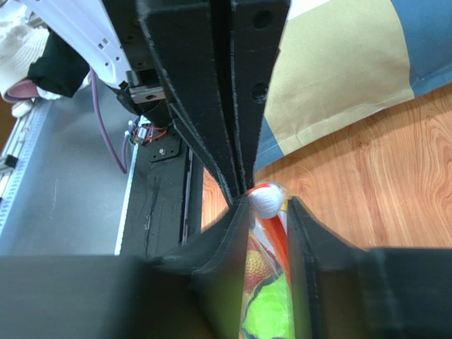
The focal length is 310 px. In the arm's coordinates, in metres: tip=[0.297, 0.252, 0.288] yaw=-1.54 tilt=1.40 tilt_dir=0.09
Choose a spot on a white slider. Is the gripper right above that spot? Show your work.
White slider: at (267, 200)
Going straight down, the gripper lands at: (266, 203)
Offset right in the image ~ 0.001 m
Offset up in the image ~ 0.000 m
Image right, in the arm's axes = (cos(yaw), sin(yaw)) = (cos(-1.54), sin(-1.54)) = (0.031, -1.000)
Image up, in the arm's axes = (-sin(yaw), cos(yaw)) = (1.000, 0.031)
Move = offset right * image right + offset up * image up = 0.001 * (0.031, -1.000) + 0.000 * (1.000, 0.031) = (0.000, -0.001) m
New position = tip + move = (0.297, 0.252) + (0.000, -0.001) = (0.297, 0.251) m
Distance to move = sqrt(0.000**2 + (-0.001)**2) = 0.001 m
Lined up (within 0.02 m)? 0.001 < 0.02, so yes
